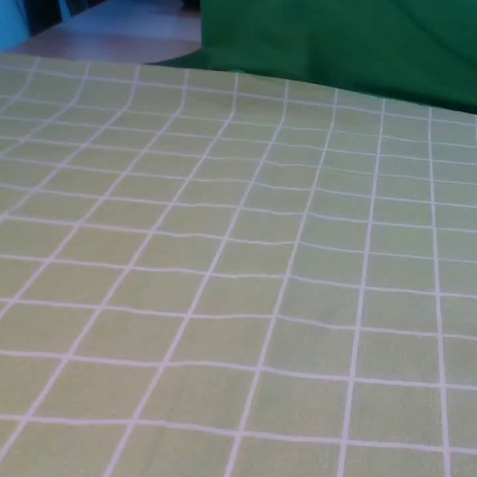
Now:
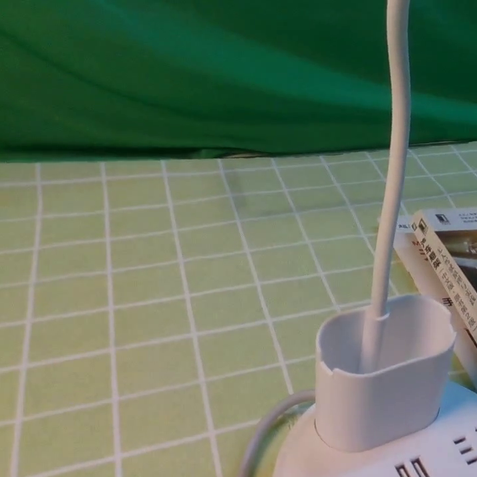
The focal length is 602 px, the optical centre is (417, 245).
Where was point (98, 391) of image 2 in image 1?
[423, 251]
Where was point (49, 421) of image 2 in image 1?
[388, 260]
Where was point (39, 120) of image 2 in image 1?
[392, 67]
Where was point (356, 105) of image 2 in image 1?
out of view
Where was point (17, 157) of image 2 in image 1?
[367, 95]
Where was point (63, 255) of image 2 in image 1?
[398, 162]
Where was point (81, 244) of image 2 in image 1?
[412, 158]
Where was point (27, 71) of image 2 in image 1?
[396, 24]
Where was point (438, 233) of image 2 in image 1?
out of view
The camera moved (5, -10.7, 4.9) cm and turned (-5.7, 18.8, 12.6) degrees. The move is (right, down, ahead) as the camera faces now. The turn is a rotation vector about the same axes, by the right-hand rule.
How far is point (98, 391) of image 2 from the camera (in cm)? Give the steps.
In image 1: (423, 251)
Lens distortion: small
Without the rotation = (423, 251) rotated by (5.7, -18.8, -12.6) degrees = (214, 211)
Parallax in y = 211 - 391 = -180 px
Pixels from centre = 211 - 245 = -34 px
Depth = (focal length * move down - pixels from centre * move ahead) / parallax = (602 * (-10.7) - (-34) * 4.9) / (-180) = (-6441.4 - (-166.6)) / (-180) = -6274.8 / (-180) = 34.9 cm
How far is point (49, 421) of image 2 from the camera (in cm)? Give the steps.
In image 1: (388, 260)
Lens distortion: small
Without the rotation = (388, 260) rotated by (5.7, -18.8, -12.6) degrees = (178, 228)
Parallax in y = 228 - 421 = -193 px
Pixels from centre = 228 - 245 = -17 px
Depth = (focal length * move down - pixels from centre * move ahead) / parallax = (602 * (-10.7) - (-17) * 4.9) / (-193) = (-6441.4 - (-83.3)) / (-193) = -6358.1 / (-193) = 32.9 cm
